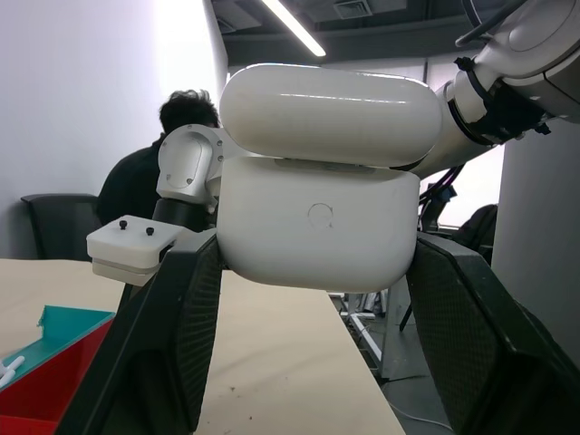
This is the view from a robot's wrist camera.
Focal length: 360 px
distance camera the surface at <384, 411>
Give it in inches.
12.2 inches.
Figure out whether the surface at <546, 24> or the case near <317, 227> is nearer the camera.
The case near <317, 227>.
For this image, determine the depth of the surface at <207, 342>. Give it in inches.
3.1 inches.
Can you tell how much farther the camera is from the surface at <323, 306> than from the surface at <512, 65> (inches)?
13.2 inches.
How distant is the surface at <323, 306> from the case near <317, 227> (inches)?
19.9 inches.
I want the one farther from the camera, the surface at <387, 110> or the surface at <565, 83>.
The surface at <565, 83>.
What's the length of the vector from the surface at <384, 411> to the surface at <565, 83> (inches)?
11.1 inches.
